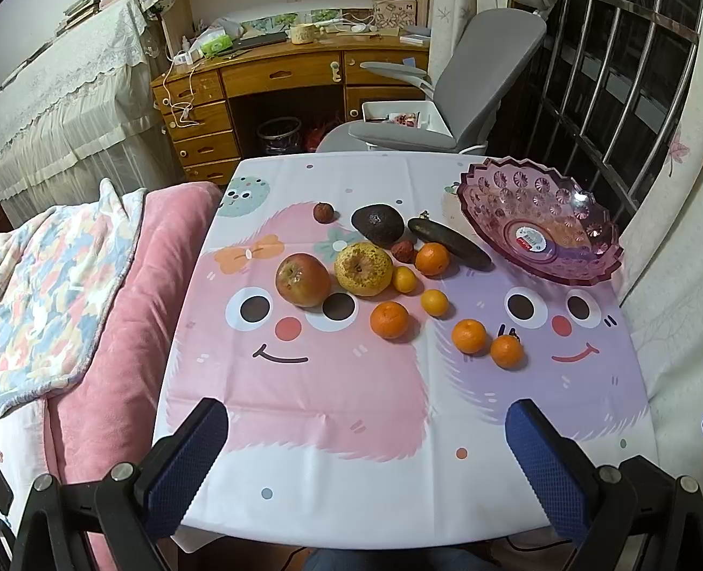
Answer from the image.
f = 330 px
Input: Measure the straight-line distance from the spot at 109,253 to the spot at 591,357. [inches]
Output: about 41.1 in
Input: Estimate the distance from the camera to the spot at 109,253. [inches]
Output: about 27.7 in
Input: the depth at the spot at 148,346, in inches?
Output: about 23.1 in
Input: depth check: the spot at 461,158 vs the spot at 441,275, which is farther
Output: the spot at 461,158
